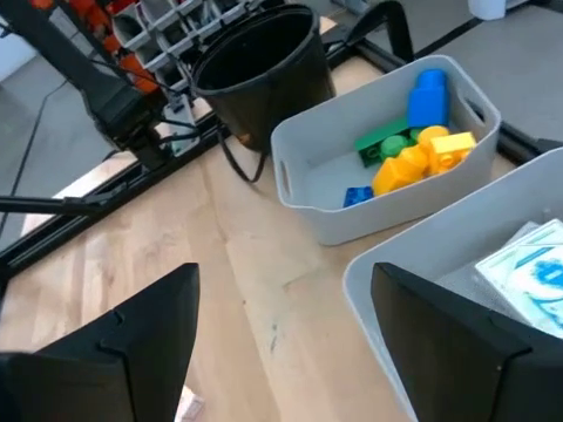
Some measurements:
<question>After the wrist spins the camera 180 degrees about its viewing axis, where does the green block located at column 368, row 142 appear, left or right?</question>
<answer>left</answer>
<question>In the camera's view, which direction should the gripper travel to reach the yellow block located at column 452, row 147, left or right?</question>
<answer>right</answer>
